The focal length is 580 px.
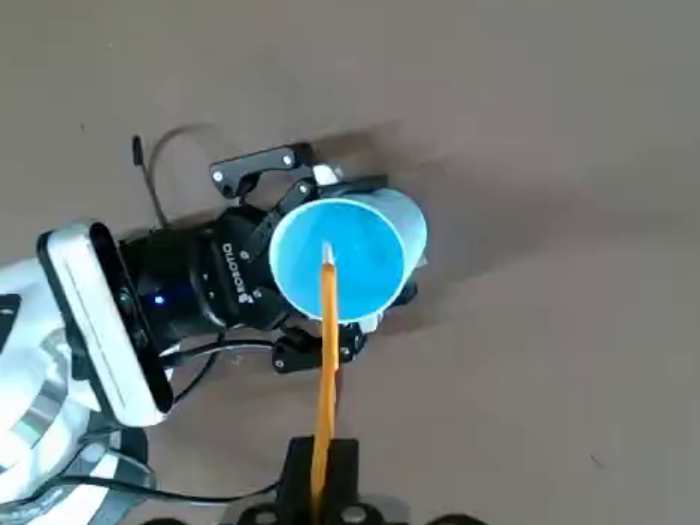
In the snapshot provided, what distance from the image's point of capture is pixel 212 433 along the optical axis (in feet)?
1.633

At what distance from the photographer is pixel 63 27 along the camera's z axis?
0.443 metres

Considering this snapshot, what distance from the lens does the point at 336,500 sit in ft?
0.384

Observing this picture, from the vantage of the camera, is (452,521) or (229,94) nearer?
(452,521)

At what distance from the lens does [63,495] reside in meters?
0.371

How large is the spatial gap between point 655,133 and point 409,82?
14.5 cm

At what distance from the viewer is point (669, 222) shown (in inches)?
12.80

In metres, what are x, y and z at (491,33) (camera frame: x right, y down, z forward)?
(0.082, -0.133, 0.333)

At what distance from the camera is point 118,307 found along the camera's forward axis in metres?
0.310

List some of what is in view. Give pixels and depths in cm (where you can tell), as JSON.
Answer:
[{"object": "brush", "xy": [326, 348], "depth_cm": 17.5}, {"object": "cup", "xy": [338, 252]}]

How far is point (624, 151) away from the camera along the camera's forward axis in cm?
32.4

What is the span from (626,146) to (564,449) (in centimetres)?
20.2

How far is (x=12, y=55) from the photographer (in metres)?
0.469

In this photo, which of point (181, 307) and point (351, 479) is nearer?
point (351, 479)

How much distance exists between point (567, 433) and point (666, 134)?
199mm

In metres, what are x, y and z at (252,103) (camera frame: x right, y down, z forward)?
(-0.067, -0.110, 0.401)

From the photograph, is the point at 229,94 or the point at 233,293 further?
the point at 229,94

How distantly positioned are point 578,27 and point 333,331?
0.794 ft
